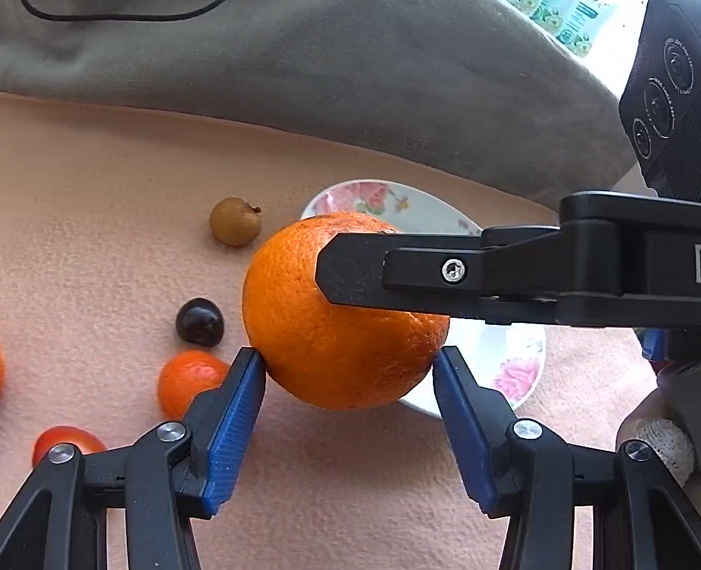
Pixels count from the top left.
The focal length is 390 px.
Which is at less depth: the surface at <608, 374> or the surface at <120, 235>?
the surface at <120, 235>
What's the depth of the surface at <354, 330> in this frame? (in inches) A rough figure will do.
~4 inches
How far away from the viewer does the surface at <230, 470> sit? (in inches) A rough figure will do.
~3 inches
So how far away from us is the surface at <361, 279> in this picture? (in inches) A rough figure will do.
~4 inches
Estimate the camera's range to the surface at <352, 418>. (in inches) A rough figure will do.
~7 inches
How much distance lies between the surface at <120, 235> and the surface at <230, 470>, point to point? (in inches) A rough figure will do.
~6 inches
